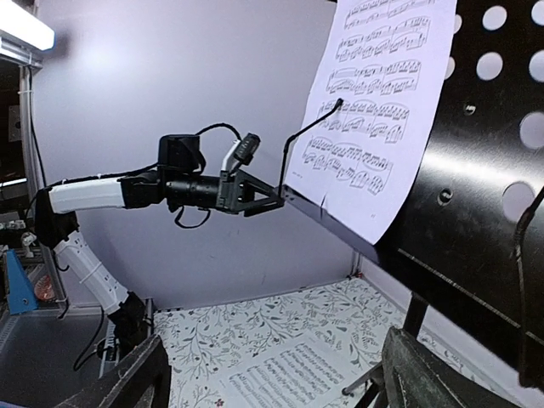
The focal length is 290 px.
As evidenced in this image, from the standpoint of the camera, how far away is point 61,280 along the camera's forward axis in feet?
2.30

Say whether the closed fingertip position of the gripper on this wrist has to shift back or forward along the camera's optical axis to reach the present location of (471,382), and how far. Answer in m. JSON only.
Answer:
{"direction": "back", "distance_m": 0.041}

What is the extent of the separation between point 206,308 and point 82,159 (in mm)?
552

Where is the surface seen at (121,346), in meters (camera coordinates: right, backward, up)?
(-0.371, -0.584, -0.352)

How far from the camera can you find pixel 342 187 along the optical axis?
26.8 centimetres

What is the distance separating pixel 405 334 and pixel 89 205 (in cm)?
56.6

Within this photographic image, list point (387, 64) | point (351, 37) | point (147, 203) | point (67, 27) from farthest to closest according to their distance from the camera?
point (67, 27), point (147, 203), point (351, 37), point (387, 64)

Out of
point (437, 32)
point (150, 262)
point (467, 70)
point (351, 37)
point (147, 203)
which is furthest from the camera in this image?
point (150, 262)

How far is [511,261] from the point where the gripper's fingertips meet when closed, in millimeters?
133

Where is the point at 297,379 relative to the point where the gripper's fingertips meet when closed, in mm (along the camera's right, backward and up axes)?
(51, -466, -340)

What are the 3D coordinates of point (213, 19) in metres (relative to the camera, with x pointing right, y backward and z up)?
(-0.160, -0.660, 0.490)

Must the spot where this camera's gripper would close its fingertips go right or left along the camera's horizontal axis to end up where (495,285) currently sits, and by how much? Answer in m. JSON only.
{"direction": "right", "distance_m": 0.123}

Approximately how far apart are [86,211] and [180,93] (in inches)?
16.59

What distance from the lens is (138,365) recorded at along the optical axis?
0.236ft

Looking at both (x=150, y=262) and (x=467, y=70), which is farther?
(x=150, y=262)

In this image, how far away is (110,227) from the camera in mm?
736

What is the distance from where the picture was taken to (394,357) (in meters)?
0.09

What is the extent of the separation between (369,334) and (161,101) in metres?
0.82

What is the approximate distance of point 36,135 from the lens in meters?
0.58

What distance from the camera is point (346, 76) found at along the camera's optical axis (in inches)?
11.85

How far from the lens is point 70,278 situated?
2.331ft

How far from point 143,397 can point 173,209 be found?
0.46m

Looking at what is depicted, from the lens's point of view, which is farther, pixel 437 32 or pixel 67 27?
pixel 67 27

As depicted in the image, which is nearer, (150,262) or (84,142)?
(84,142)

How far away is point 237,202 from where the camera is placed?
1.454ft

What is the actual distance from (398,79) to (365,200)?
0.11 m

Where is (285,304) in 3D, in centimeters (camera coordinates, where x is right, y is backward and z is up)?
(3.6, -84.0, -30.9)
